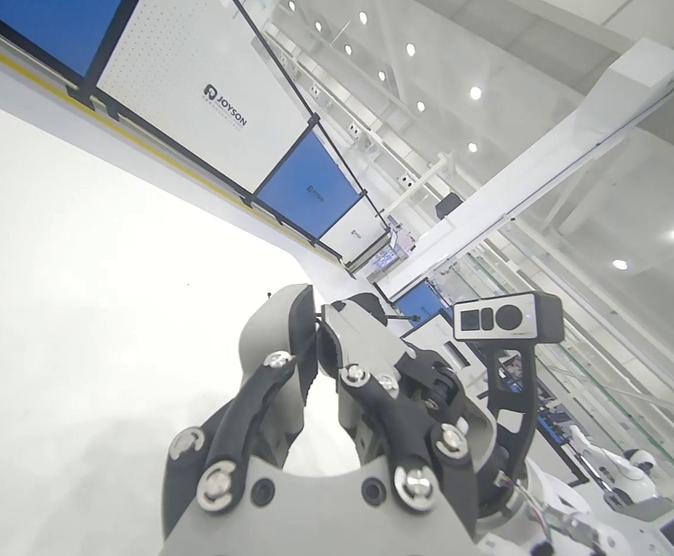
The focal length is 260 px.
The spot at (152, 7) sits 1.2 meters from the camera.
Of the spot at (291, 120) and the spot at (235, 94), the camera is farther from the spot at (291, 120).
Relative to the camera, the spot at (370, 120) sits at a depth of 4.7 meters.
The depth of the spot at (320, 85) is 4.6 meters.
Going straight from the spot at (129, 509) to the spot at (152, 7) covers 1.9 meters.
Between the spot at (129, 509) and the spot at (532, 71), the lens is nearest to the spot at (129, 509).
